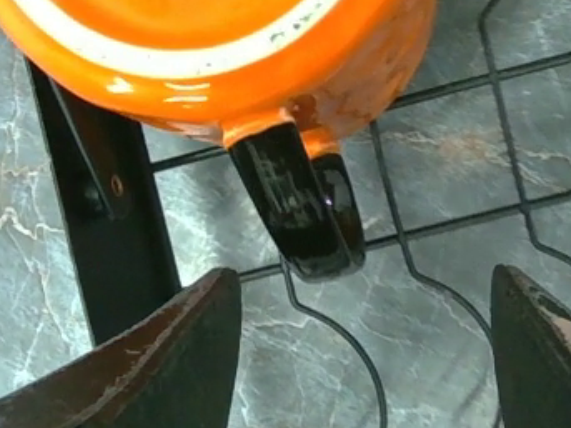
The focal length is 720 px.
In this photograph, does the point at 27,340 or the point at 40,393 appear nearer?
the point at 40,393

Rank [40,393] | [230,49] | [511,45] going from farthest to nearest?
[511,45], [230,49], [40,393]

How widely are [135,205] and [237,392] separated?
0.078m

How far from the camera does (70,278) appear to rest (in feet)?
0.813

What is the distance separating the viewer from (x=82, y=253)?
16.9 centimetres

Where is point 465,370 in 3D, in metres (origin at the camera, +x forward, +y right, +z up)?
(0.223, 0.057, -0.049)

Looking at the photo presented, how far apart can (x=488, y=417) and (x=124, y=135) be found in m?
0.139

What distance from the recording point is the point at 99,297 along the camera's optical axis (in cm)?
17.2

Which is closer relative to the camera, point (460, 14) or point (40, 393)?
point (40, 393)

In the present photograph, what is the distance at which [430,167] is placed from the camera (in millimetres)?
222

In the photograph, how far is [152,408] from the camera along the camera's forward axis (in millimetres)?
93

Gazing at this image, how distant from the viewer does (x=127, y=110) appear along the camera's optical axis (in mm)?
128

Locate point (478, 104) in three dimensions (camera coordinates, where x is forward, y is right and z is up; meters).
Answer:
(0.218, 0.060, 0.034)

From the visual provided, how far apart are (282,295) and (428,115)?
74mm

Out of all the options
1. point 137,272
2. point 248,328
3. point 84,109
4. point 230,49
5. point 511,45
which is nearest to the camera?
point 230,49

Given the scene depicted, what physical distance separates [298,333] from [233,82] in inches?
5.09

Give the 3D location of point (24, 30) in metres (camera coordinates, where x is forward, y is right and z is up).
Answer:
(0.126, -0.043, 0.031)

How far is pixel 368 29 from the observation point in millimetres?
118

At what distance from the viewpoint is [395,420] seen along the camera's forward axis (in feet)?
0.750

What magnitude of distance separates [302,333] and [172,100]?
127 mm

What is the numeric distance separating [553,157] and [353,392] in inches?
3.83

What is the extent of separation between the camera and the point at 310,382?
0.766ft

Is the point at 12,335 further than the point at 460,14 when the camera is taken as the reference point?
Yes
